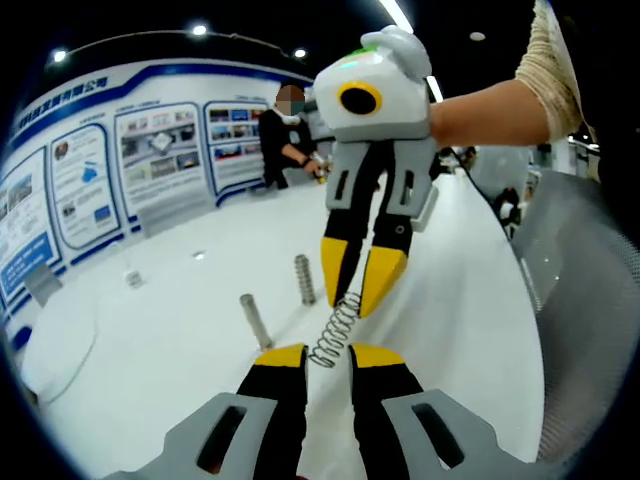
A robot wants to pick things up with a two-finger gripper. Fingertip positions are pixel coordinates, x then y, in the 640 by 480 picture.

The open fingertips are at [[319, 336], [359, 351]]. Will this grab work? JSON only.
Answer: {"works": true}

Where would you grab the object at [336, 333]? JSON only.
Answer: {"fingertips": [[308, 341], [359, 361]]}

